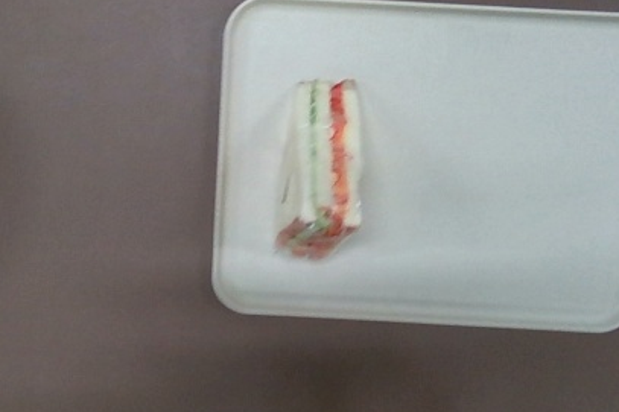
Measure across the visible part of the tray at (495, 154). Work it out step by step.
Physical size ≈ 26.9 cm
Opposite edges: (445, 323), (461, 6)
Size in pixels = √((461 − 445)² + (323 − 6)²) = 317 px
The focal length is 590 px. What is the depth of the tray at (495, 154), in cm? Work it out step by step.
Distance = focal length × physical size / size in pixels = 590 × 26.9 / 317 = 50.1 cm
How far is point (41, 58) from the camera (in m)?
0.49
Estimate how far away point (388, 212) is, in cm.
51.4
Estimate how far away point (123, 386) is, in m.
0.56
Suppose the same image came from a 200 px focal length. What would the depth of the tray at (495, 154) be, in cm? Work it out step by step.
Distance = focal length × physical size / size in pixels = 200 × 26.9 / 317 = 17.0 cm
